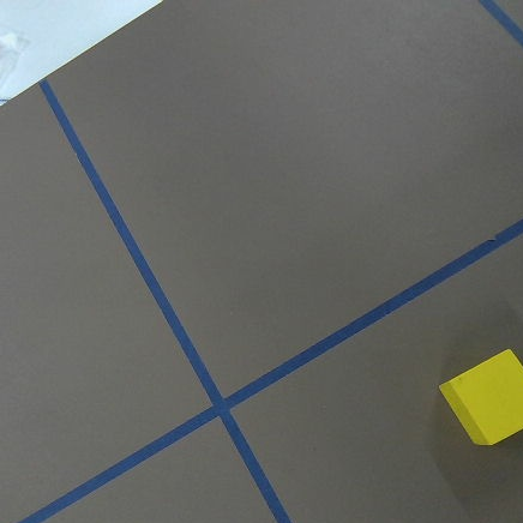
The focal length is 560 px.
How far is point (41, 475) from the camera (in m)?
0.50
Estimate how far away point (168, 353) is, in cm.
50.3
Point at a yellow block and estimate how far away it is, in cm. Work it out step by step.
Pixel: (494, 398)
Endpoints: (477, 365), (514, 432)
Apparent span = sqrt((514 - 477)**2 + (432 - 365)**2) = 77 px
True span ~ 5.1 cm
Distance from the camera = focal length * true span / apparent span = 560 * 5.1 / 77 = 37.1 cm
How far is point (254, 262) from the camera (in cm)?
50.6
